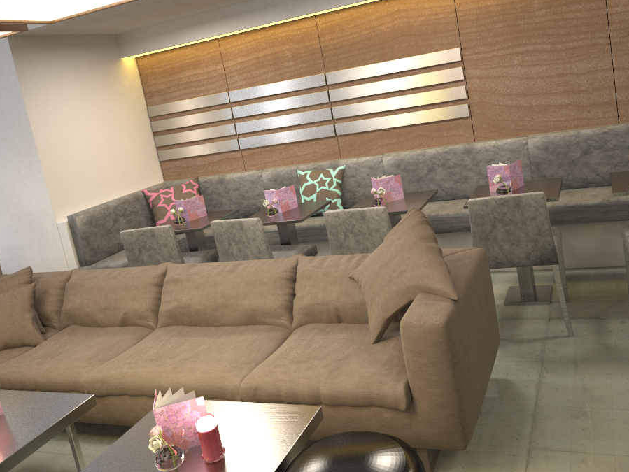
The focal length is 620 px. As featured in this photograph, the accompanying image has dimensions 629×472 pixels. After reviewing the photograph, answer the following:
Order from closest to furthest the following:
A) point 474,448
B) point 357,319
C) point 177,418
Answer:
point 177,418
point 474,448
point 357,319

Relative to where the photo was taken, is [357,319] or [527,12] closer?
[357,319]

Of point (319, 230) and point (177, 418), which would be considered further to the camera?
point (319, 230)

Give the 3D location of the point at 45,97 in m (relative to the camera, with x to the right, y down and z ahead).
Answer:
(-1.99, -1.03, 4.56)

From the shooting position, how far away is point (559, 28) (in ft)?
13.2

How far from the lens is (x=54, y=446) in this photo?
3.11 m

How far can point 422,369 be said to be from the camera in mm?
2169

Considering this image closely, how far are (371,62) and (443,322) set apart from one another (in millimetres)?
2968

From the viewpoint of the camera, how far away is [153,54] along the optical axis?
5.37 meters

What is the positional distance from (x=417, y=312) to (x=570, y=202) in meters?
2.10

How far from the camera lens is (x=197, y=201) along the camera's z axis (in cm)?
460

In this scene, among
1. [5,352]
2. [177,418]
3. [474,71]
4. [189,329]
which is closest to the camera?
[177,418]

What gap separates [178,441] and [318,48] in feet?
11.4

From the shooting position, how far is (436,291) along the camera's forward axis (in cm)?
230

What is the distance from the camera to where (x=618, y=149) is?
394 cm

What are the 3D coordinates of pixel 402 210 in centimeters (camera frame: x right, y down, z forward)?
(52, -15, 363)

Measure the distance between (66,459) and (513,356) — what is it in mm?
2162

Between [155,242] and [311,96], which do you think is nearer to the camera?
[155,242]

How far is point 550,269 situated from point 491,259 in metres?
1.11

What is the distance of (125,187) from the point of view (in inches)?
208

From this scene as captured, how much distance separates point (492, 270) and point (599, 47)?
1646mm

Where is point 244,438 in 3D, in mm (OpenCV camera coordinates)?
(-222, 643, 2046)

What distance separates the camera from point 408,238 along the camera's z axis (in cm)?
245
